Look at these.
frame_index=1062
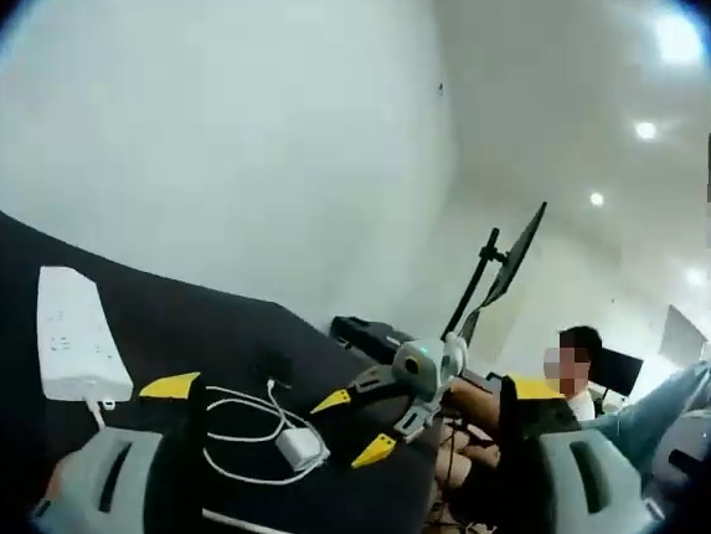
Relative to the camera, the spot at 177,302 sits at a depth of four hundred forty-four millimetres.
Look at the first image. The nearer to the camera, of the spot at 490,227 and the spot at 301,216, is the spot at 301,216.
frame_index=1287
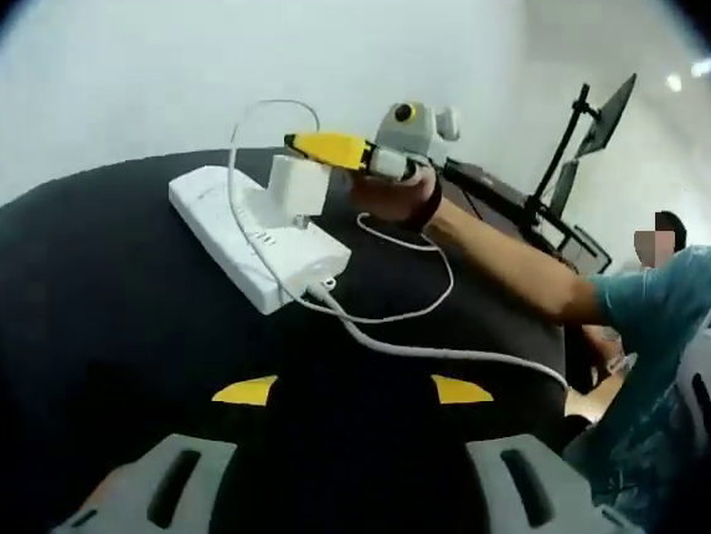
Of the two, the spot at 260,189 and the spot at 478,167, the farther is the spot at 478,167.
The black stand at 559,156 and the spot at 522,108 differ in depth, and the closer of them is the black stand at 559,156.
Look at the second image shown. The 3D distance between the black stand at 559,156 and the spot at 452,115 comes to nine hundred forty-eight millimetres.
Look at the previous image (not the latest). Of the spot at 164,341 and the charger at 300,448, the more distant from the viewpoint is the spot at 164,341.
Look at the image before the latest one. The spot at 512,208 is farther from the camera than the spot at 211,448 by one thousand nine hundred eighty-three millimetres.
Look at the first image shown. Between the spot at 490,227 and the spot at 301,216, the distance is two thousand twenty millimetres.
